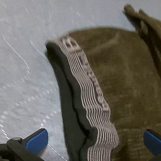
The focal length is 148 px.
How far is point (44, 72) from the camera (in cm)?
19.4
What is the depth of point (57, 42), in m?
0.197
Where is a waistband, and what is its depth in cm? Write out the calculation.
Pixel: (92, 101)
Edge pixels: (61, 108), (104, 99)
Size in the image = sqrt((104 - 61)^2 + (108 - 99)^2) = 44 px
Real size: about 5.6 cm
Distance = focal length * real size / size in the image = 148 * 5.6 / 44 = 18.8 cm
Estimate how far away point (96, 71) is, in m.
0.209
